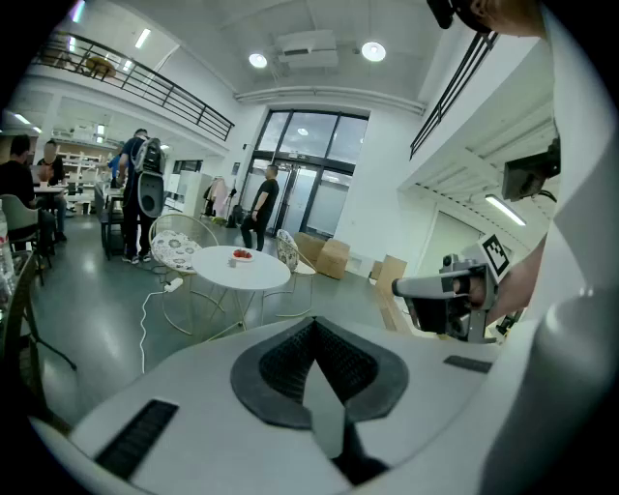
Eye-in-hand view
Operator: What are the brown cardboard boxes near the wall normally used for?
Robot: Cardboard boxes are normally used for packing, storing or shipping things.
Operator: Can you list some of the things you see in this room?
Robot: I can see people, chairs, tables, cardboard boxes, glass doors, ceiling lights, black railings and a white cable.
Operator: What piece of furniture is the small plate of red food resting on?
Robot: The plate of red food is on the round white table.
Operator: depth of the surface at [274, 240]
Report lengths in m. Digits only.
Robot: 4.32
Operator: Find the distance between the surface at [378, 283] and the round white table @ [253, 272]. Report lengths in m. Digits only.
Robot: 3.52
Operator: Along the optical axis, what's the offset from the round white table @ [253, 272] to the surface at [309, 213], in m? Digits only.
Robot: 3.58
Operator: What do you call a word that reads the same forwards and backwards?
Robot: A palindrome
